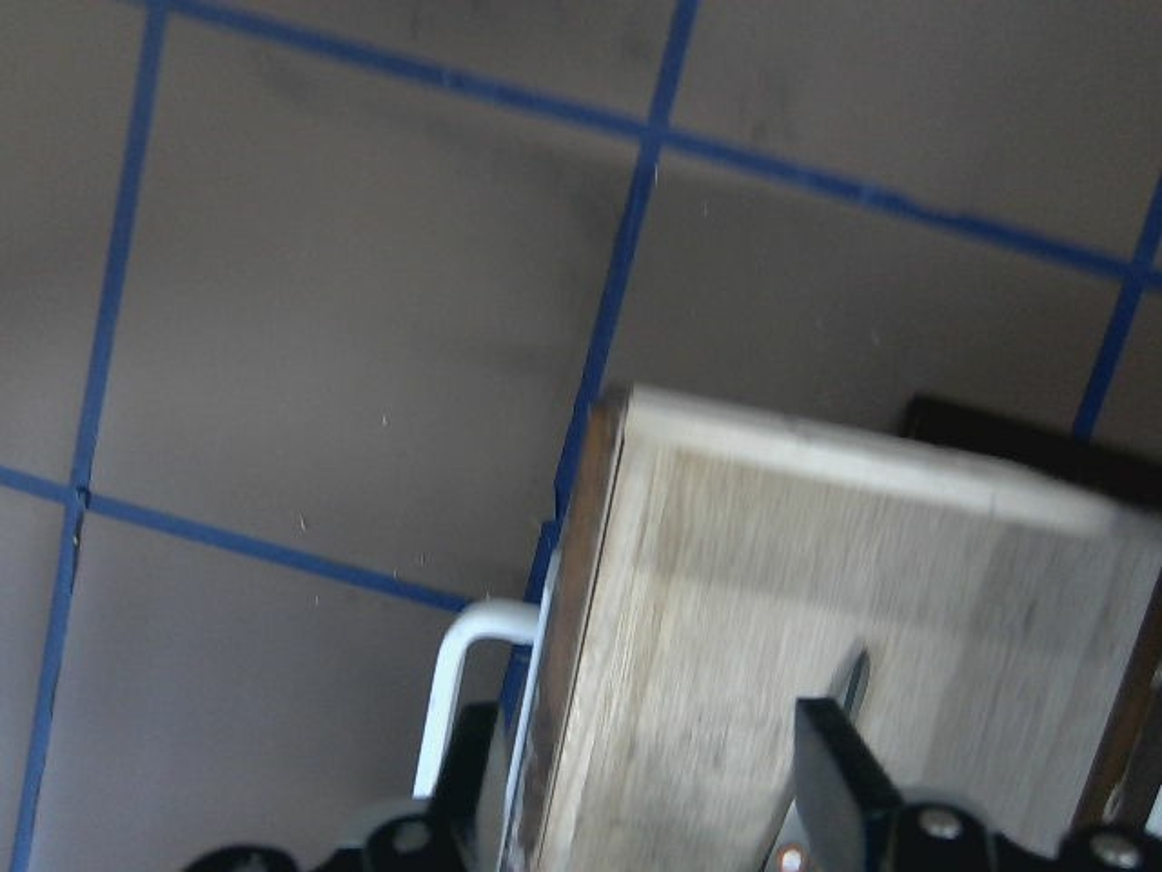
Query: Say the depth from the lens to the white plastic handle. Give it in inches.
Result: 10.8
